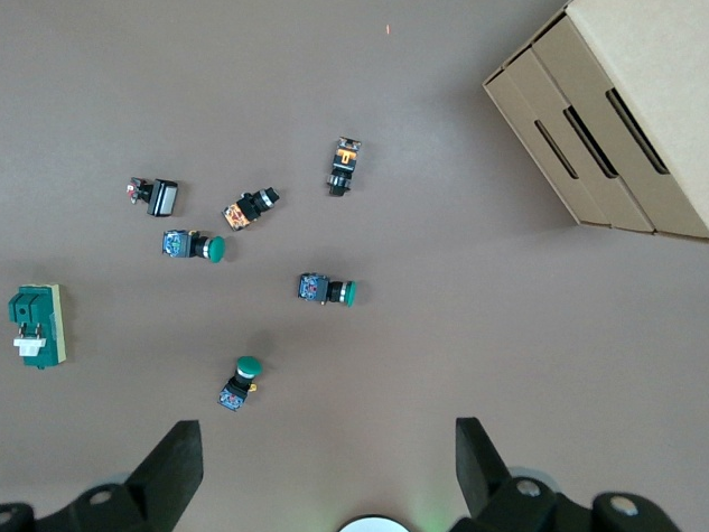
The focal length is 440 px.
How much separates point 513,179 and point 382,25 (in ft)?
0.896

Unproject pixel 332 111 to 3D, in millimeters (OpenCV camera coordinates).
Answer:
(-31, -211, 593)

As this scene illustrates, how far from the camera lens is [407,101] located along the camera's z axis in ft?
1.930

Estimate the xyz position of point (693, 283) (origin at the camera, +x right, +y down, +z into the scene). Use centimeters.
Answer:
(49.4, 2.6, 62.1)

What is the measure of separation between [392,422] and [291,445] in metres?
0.163

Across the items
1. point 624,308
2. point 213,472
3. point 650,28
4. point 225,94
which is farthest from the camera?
point 213,472

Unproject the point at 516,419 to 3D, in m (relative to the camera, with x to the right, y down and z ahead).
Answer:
(0.251, 0.238, 0.664)

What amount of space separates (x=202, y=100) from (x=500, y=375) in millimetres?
586

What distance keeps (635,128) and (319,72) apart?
0.389 m

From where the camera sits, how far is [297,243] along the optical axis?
0.625m

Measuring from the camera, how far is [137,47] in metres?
0.584

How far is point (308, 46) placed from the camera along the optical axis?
0.579 metres

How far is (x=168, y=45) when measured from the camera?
1.911ft

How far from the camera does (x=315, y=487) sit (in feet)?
2.269

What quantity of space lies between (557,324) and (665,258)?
179mm

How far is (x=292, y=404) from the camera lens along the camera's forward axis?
66.9cm

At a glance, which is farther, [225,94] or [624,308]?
[624,308]

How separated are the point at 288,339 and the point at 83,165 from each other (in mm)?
384

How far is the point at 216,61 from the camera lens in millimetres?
585

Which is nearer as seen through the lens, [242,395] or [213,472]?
[242,395]

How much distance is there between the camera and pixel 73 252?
63.5 centimetres

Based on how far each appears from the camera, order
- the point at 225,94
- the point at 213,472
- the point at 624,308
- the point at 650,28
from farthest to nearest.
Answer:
the point at 213,472 → the point at 624,308 → the point at 225,94 → the point at 650,28

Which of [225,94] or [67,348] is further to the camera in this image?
[67,348]
